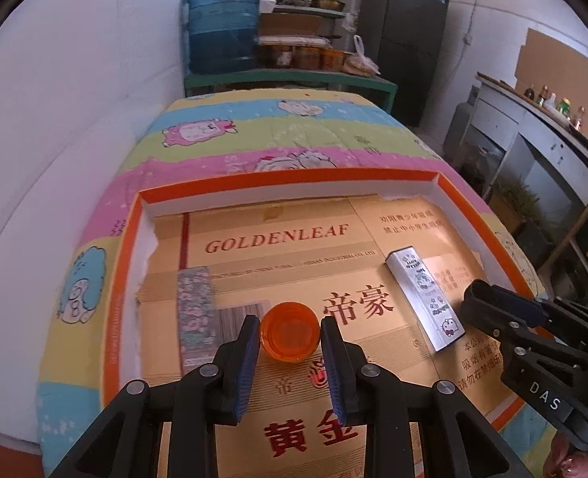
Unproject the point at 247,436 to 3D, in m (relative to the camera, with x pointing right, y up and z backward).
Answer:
(-0.024, -0.100, -0.096)

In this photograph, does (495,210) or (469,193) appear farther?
(495,210)

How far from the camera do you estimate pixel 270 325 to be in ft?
0.375

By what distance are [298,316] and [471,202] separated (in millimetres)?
297

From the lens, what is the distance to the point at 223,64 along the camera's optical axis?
695mm

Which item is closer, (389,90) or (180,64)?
(180,64)

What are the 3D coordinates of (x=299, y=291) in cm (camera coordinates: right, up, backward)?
(0.4, -3.4, -15.7)

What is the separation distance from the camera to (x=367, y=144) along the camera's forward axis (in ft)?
1.111

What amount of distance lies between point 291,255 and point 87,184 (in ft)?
0.800

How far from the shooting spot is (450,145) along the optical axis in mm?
1401

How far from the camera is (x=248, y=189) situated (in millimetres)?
203

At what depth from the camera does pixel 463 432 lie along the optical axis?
0.041 meters

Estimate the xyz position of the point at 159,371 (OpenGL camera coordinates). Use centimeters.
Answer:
(-7.7, -7.4, -11.2)

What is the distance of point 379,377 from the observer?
6.7 cm

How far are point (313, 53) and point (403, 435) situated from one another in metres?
1.056

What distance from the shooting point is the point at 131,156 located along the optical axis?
0.292m

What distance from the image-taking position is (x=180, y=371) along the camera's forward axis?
0.375 feet

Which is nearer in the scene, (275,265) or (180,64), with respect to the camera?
(275,265)

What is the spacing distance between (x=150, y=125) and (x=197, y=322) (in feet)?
1.522

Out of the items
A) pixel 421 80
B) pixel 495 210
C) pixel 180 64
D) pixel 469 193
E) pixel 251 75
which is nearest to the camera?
pixel 469 193

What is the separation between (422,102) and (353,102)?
1.810m

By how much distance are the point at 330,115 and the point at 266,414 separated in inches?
17.91

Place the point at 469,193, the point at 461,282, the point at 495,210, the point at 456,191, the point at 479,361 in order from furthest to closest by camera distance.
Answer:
the point at 495,210 → the point at 469,193 → the point at 456,191 → the point at 461,282 → the point at 479,361
